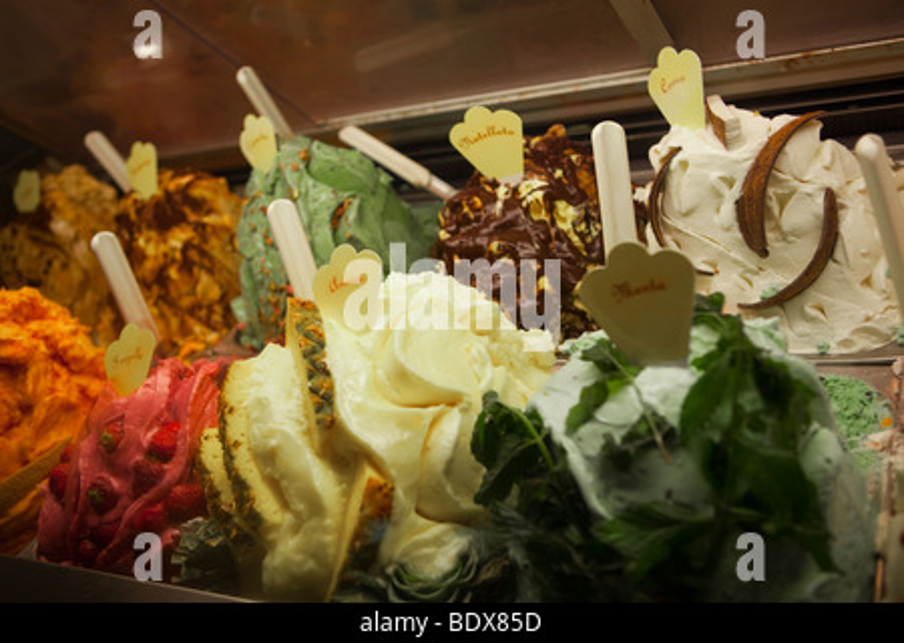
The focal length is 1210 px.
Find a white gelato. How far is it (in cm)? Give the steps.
Location: (428, 404)
Opposite edges: (420, 569), (436, 276)
Apparent span = √((436 − 420)² + (569 − 276)²) = 293 px
Physical span ≈ 15.7 cm
Depth = focal length × physical span / apparent span = 1210 × 15.7 / 293 = 64.8 cm
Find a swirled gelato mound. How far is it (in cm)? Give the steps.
Location: (366, 443)
Opposite edges: (242, 567), (495, 306)
Apparent span = √((495 − 242)² + (567 − 306)²) = 363 px
Physical span ≈ 19.2 cm
Depth = focal length × physical span / apparent span = 1210 × 19.2 / 363 = 64.0 cm
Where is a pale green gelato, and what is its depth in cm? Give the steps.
Location: (698, 489)
Opposite edges: (549, 384), (870, 553)
Apparent span = √((870 − 549)² + (553 − 384)²) = 363 px
Physical span ≈ 16.6 cm
Depth = focal length × physical span / apparent span = 1210 × 16.6 / 363 = 55.3 cm
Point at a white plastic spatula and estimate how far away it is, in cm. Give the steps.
Location: (613, 185)
Opposite edges: (607, 121), (619, 242)
Apparent span = √((619 − 607)² + (242 − 121)²) = 122 px
Physical span ≈ 7.3 cm
Depth = focal length × physical span / apparent span = 1210 × 7.3 / 122 = 72.4 cm
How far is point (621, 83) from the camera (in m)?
0.908
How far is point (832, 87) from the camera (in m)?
0.834
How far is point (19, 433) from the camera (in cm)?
82.3
